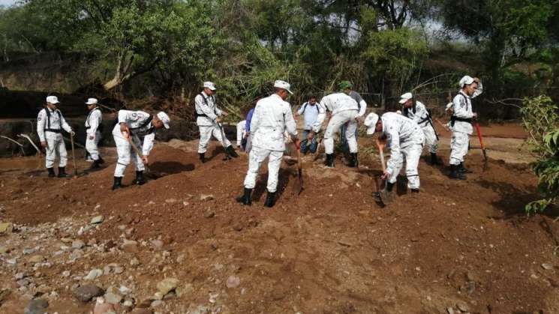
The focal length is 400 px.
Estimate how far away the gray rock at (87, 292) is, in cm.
351.0
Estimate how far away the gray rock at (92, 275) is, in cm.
387.7
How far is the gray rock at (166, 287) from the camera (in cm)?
370.5
